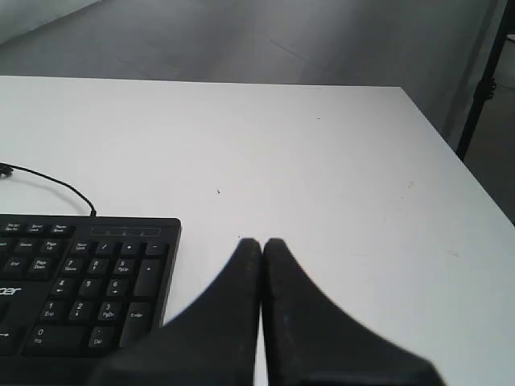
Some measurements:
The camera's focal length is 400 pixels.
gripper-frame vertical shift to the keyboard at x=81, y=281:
Down by 102 mm
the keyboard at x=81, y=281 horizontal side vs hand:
Left
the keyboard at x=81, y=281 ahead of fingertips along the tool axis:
150 mm
